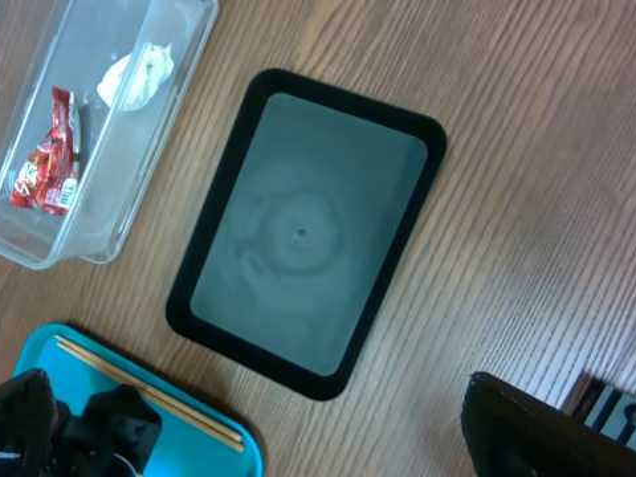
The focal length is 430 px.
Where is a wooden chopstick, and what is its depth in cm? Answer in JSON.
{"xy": [213, 428], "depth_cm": 44.8}
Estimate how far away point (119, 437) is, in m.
0.347
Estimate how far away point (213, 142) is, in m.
0.453
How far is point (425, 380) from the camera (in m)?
0.406
